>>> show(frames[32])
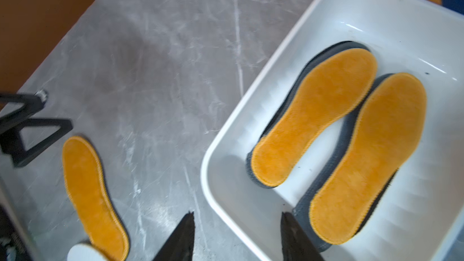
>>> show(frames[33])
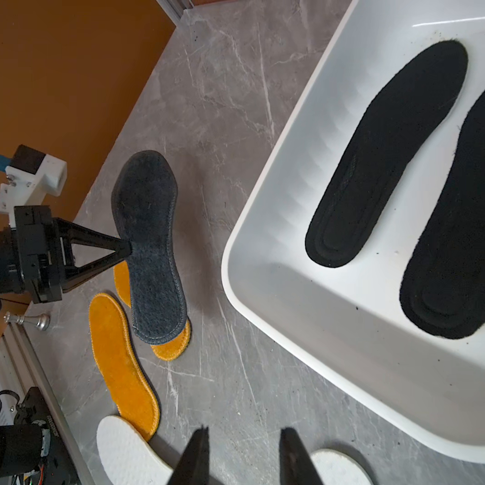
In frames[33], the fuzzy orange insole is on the left.
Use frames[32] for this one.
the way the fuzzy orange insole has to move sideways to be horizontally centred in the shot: left.
